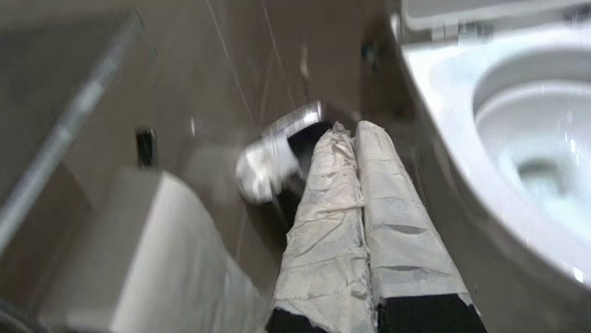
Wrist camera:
Query: distance from camera to the toilet paper roll at 159,269?
Result: ~23.8 cm.
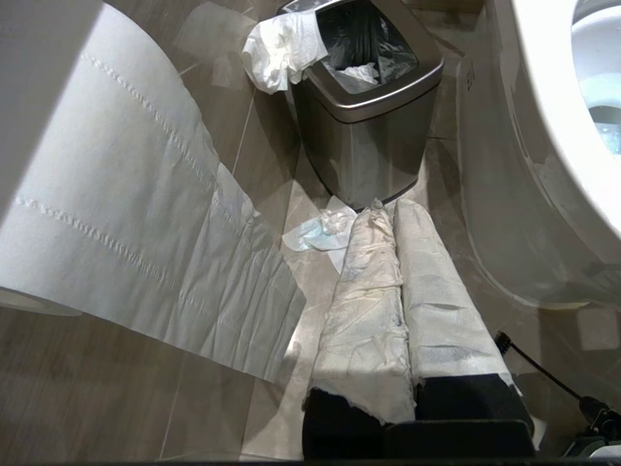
Query: distance from camera to the surface at 182,355?
Result: ~44.0 cm.
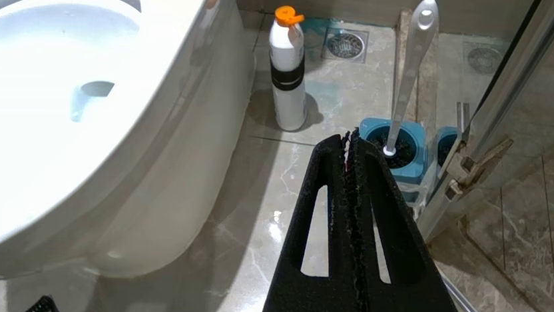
Query: distance from camera to the bowl at 188,4?
Result: ~48.3 cm.
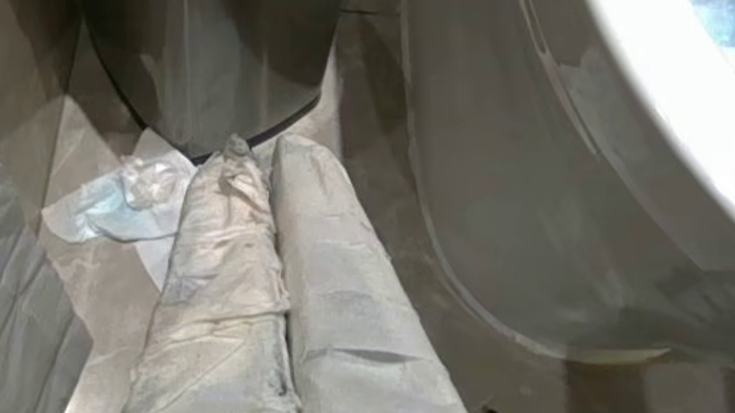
Query: distance from camera to the surface at 662,377?
Result: ~79.8 cm.
